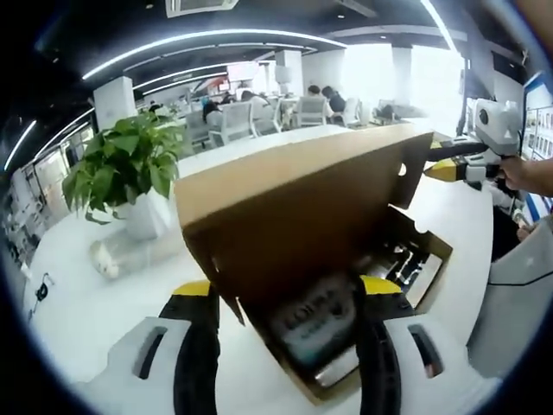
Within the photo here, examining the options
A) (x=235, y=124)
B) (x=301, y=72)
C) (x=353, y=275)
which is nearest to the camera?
(x=353, y=275)

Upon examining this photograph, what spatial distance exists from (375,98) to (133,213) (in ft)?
17.971

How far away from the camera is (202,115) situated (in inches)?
99.01

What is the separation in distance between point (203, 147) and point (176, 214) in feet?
9.258

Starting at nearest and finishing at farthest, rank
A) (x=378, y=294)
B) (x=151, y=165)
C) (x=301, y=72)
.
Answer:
(x=378, y=294), (x=151, y=165), (x=301, y=72)

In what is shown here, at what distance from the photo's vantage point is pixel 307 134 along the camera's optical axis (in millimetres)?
1025

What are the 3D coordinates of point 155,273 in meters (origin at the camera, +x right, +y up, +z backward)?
(-0.275, -0.155, -0.297)

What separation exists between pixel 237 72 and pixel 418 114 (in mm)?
4219

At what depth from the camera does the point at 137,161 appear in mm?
279

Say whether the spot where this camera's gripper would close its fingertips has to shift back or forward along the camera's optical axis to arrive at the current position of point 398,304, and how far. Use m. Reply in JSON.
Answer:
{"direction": "back", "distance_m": 0.056}

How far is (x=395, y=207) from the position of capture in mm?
287

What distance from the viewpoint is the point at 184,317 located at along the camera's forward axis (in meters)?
0.062

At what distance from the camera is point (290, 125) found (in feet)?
11.136

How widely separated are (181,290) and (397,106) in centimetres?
522.9

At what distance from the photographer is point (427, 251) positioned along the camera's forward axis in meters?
0.234

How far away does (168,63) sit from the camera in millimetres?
3342

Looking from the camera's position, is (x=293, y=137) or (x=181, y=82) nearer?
(x=293, y=137)

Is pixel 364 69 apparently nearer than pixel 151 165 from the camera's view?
No

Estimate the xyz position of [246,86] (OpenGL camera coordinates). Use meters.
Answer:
(-0.735, 2.248, -3.047)

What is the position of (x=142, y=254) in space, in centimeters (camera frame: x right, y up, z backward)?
(-34.8, -13.2, -33.6)

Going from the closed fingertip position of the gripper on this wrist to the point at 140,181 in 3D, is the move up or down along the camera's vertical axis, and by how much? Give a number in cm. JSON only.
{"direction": "up", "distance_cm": 9.0}

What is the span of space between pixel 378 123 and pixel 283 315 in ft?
15.788

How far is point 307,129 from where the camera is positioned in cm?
112.3

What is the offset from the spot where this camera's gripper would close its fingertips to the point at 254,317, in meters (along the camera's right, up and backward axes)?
(-0.032, -0.085, -0.057)

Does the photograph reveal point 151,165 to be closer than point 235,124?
Yes

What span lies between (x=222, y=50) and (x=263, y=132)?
4.041 m

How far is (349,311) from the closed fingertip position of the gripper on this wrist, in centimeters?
12.6
